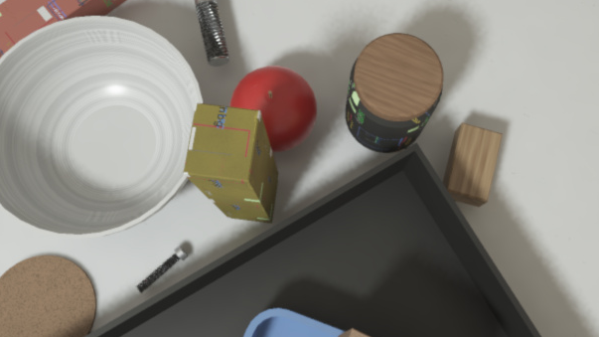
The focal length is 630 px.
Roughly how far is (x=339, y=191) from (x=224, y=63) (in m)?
0.172

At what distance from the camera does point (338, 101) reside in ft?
1.850

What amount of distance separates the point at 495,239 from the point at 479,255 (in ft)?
0.253

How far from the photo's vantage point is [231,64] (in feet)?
1.884

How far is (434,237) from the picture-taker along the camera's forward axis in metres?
0.533

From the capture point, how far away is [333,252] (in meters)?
0.533

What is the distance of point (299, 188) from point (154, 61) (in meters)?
0.164

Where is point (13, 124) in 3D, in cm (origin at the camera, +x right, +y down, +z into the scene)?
(-23.5, -3.6, 53.1)

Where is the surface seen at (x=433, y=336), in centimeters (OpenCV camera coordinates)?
(11.1, 13.8, 51.6)

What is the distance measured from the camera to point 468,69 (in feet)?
1.861

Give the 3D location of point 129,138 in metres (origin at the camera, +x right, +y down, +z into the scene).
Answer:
(-0.148, -0.026, 0.558)

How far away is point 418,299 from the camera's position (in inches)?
20.57

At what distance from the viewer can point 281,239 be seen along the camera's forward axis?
520 mm

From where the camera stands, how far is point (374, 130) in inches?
19.29

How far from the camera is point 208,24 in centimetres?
55.2
